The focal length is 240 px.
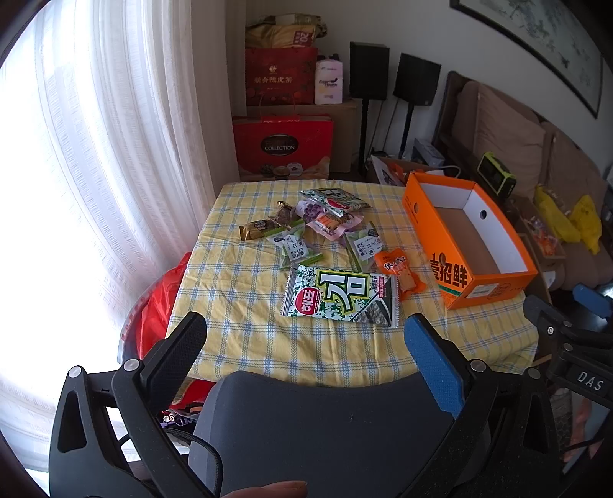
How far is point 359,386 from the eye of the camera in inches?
8.70

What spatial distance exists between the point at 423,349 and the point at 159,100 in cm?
44.1

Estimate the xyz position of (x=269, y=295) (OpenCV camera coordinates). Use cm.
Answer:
(-4.6, 6.4, 30.9)

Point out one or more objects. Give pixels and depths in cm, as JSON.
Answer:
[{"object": "yellow checked tablecloth", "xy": [268, 345], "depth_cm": 26.1}, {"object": "orange packet", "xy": [400, 270], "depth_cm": 31.6}, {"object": "orange cardboard box", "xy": [487, 291], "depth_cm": 25.7}, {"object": "large green-and-white seaweed packet", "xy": [341, 295], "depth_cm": 29.1}]

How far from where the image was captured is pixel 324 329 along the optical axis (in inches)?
10.82

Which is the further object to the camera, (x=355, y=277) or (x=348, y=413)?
(x=355, y=277)

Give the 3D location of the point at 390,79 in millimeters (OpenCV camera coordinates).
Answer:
(399, -779, 844)

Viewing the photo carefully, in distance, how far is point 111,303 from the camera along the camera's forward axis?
0.36 meters

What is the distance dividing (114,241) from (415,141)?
130.5 centimetres

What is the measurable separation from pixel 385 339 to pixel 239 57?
31.09 inches

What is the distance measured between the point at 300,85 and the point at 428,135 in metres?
0.80

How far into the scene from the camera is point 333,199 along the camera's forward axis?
367 millimetres

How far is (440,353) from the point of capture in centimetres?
7.1

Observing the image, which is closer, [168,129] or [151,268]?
[168,129]

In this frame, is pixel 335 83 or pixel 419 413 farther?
pixel 335 83

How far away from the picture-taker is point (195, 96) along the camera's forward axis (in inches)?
12.71

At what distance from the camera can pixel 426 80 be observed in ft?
2.29

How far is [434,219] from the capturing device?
0.32 meters
